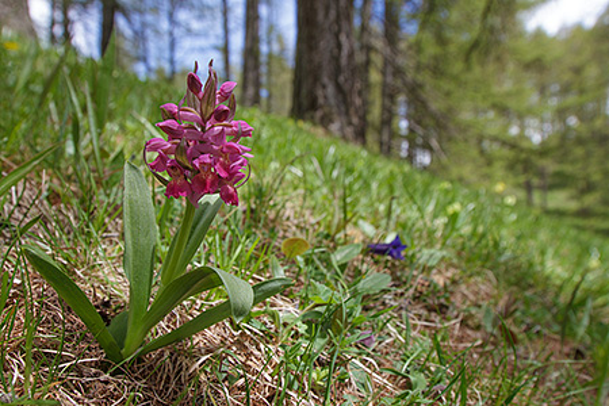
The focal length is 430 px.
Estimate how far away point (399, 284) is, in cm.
28.6
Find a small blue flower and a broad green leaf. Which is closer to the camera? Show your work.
Small blue flower: pixel (389, 248), depth: about 27.4 cm
Broad green leaf: pixel (138, 241), depth: about 18.4 cm
Compare the depths: 18.4 < 27.4
Closer to the camera: broad green leaf
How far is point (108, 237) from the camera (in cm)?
25.5
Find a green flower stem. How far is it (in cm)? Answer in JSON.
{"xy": [177, 248], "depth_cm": 17.1}
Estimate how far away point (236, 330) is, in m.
0.21
